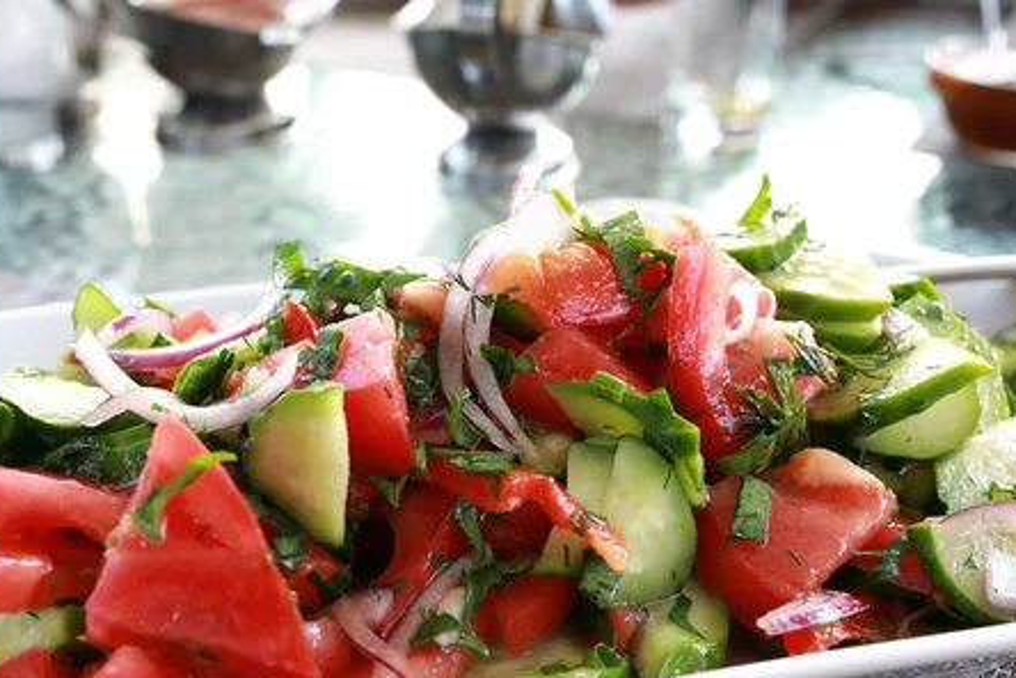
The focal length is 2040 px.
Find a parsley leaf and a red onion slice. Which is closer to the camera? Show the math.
Parsley leaf: at (170, 491), depth: about 40.3 cm
Red onion slice: at (168, 399), depth: about 44.8 cm
Compare the depths: 40.3 < 44.8
Closer to the camera: parsley leaf
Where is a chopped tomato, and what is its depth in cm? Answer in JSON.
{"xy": [202, 578], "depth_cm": 40.5}
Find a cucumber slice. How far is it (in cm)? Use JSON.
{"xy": [971, 544], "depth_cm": 44.7}
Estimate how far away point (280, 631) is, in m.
0.405
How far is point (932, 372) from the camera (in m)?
0.471
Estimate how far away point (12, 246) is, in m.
0.737
